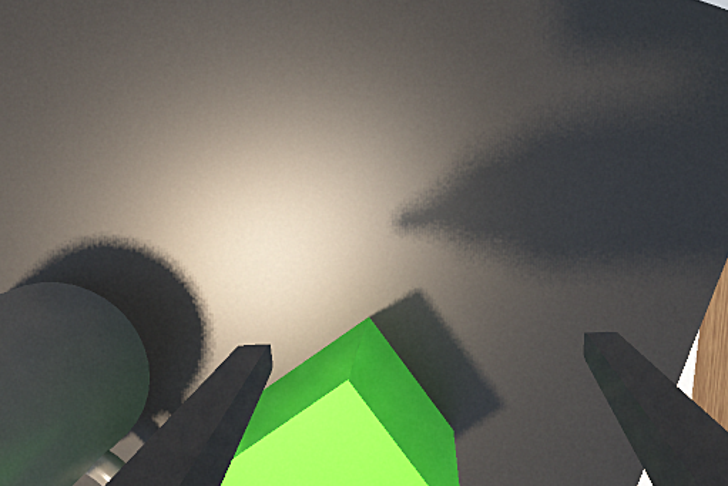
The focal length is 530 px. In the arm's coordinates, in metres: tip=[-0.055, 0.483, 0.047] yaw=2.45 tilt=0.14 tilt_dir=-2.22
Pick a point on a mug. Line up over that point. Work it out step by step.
Mug: at (43, 404)
Spot straight below the gripper: (425, 266)
Gap right in the picture: about -0.115 m
Gap up in the picture: about -0.025 m
Picture right, in the arm's axes = (cos(yaw), sin(yaw)) = (cos(2.45), sin(2.45)) = (-0.770, 0.638)
Picture up, in the arm's axes = (-sin(yaw), cos(yaw)) = (-0.638, -0.770)
Move = gap right * picture right + gap up * picture up = -0.115 * (-0.770, 0.638) + (-0.025) * (-0.638, -0.770) = (0.105, -0.054) m
Target = tip + move = (-0.055, 0.483) + (0.105, -0.054) = (0.050, 0.429) m
Distance to move = sqrt(0.105^2 + (-0.054)^2) = 0.118 m
Lined up before the move (within 0.02 m)? 0.118 >= 0.02, so no
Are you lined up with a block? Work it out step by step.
Block: at (344, 461)
Spot straight below the gripper: (425, 266)
Gap right in the picture: about -0.026 m
Gap up in the picture: about -0.044 m
Picture right, in the arm's axes = (cos(yaw), sin(yaw)) = (cos(2.45), sin(2.45)) = (-0.770, 0.638)
Picture up, in the arm's axes = (-sin(yaw), cos(yaw)) = (-0.638, -0.770)
Move = gap right * picture right + gap up * picture up = -0.026 * (-0.770, 0.638) + (-0.044) * (-0.638, -0.770) = (0.048, 0.017) m
Target = tip + move = (-0.055, 0.483) + (0.048, 0.017) = (-0.007, 0.500) m
Distance to move = sqrt(0.048^2 + 0.017^2) = 0.051 m
Lined up (within 0.02 m)? 0.051 >= 0.02, so no
